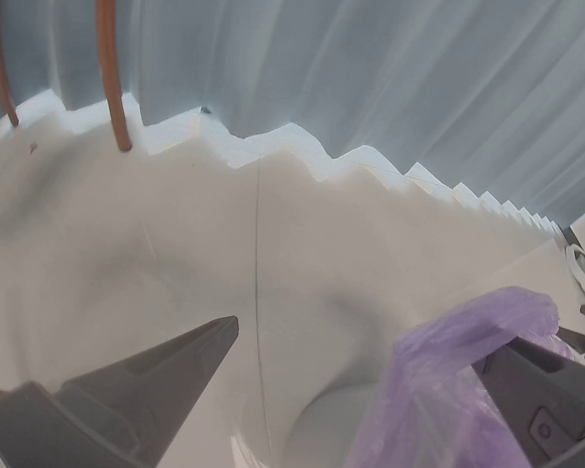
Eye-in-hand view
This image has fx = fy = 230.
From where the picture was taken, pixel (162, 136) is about 405 millimeters away.
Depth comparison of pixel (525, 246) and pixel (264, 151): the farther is pixel (525, 246).
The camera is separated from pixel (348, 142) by 429 millimeters.
